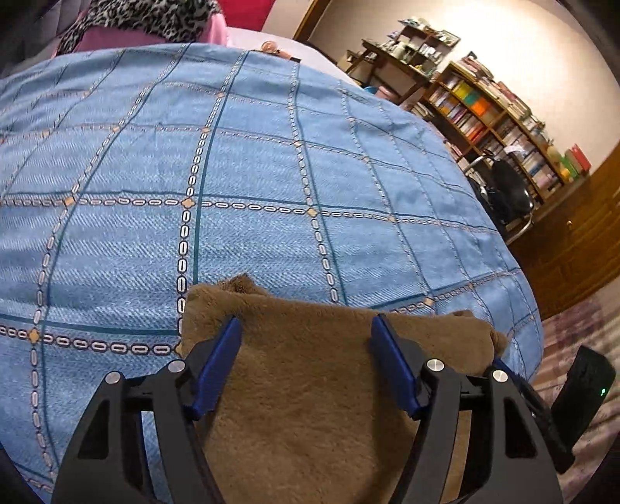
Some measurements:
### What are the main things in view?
Bed, brown cloth, bookshelf, desk, black chair, gripper

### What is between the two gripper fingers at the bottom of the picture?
It is a brown cloth that looks like a towel.

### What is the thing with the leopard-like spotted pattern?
It looks like a piece of spotted fabric.

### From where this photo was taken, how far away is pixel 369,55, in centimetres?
240.2

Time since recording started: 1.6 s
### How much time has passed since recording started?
1.6 seconds have passed since recording started.

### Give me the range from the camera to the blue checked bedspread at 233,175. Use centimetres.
23.8

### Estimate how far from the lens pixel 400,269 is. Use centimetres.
27.3

